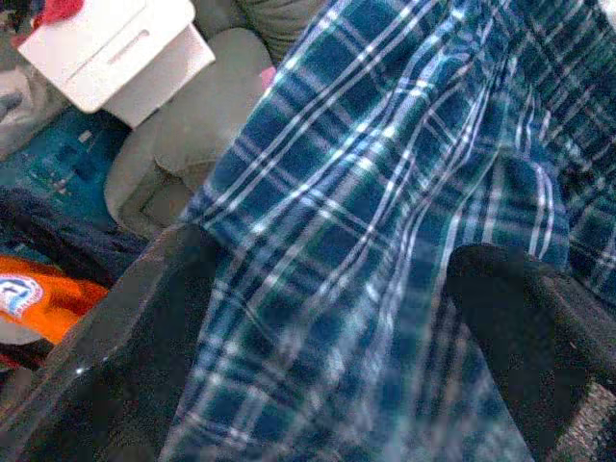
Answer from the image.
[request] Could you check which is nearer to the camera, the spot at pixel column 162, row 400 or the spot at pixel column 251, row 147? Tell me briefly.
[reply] The spot at pixel column 162, row 400, by the look of it.
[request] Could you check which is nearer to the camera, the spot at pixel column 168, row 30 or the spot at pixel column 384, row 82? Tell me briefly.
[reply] The spot at pixel column 384, row 82, by the look of it.
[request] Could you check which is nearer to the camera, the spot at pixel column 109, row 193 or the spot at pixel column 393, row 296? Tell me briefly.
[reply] The spot at pixel column 393, row 296, by the look of it.
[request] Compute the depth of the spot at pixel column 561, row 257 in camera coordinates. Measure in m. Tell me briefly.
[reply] Approximately 0.11 meters.
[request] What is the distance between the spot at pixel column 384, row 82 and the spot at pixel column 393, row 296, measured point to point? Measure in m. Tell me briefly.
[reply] It's about 0.06 meters.
